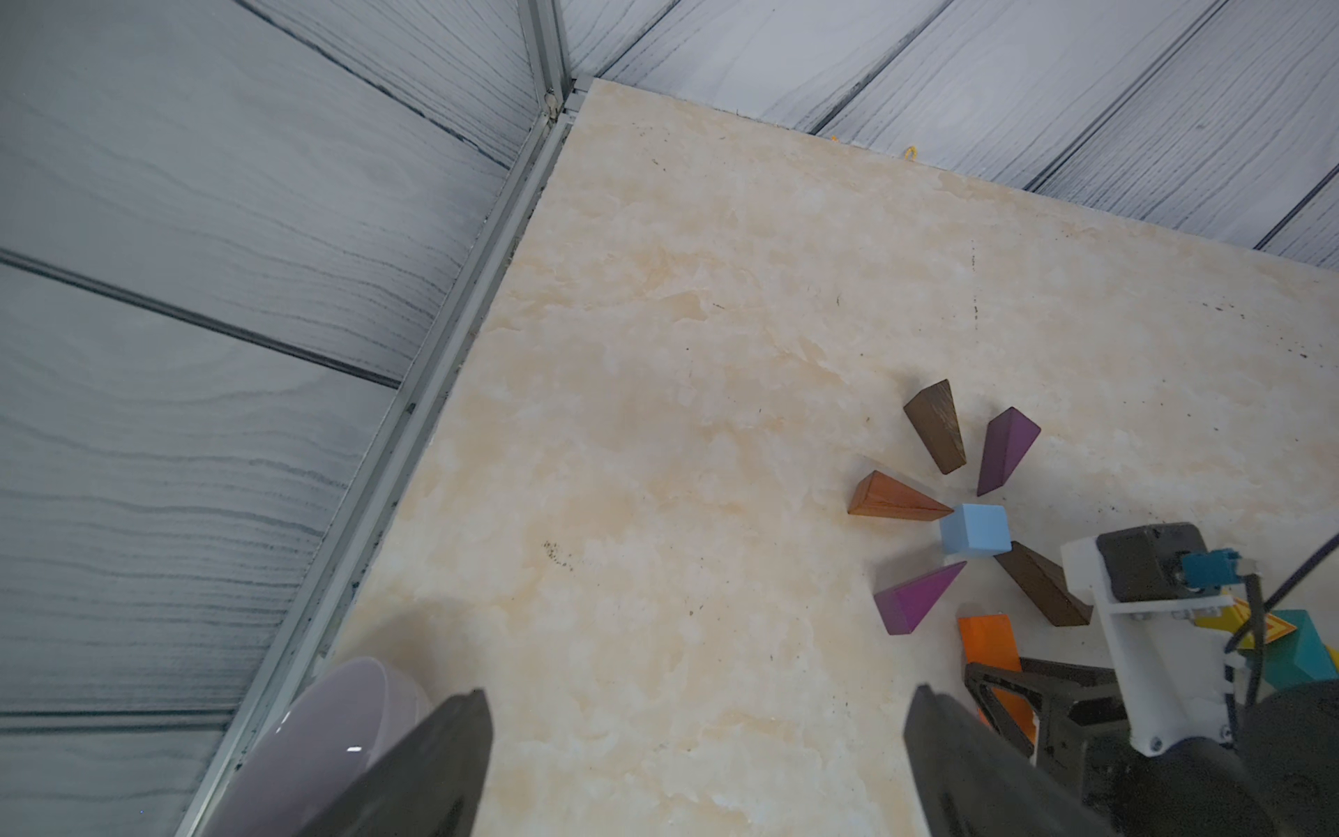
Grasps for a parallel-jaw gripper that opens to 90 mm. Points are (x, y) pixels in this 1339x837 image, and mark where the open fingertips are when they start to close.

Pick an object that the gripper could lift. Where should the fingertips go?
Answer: [[971, 442], [1018, 478]]

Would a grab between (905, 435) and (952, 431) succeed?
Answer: Yes

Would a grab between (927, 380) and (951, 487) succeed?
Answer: Yes

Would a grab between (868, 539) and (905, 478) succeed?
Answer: Yes

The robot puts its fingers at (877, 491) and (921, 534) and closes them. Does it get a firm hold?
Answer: No

